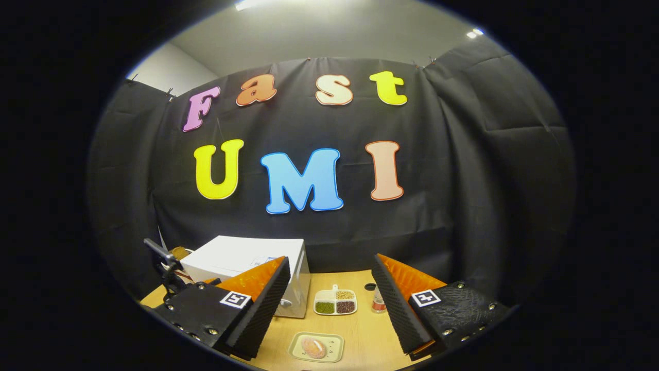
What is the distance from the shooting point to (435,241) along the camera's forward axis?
0.686m

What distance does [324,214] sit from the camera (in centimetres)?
68.9

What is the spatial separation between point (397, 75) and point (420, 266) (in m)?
1.196

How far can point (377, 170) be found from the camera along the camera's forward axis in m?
0.694

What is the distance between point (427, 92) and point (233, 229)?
130.4 centimetres

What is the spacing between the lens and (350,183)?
27.18 inches

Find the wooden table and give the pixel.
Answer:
(360, 335)

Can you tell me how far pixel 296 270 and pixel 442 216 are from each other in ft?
2.404

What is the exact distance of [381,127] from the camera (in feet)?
2.258

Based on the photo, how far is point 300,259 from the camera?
1.620 feet

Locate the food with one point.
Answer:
[313, 347]

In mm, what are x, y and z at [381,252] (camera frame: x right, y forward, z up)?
(239, 690, -334)

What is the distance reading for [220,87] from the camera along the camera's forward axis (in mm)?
617

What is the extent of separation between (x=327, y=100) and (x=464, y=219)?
942 millimetres

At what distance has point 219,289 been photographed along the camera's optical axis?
6.4cm

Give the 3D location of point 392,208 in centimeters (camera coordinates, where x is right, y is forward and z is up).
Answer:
(27.9, 70.0, -10.0)
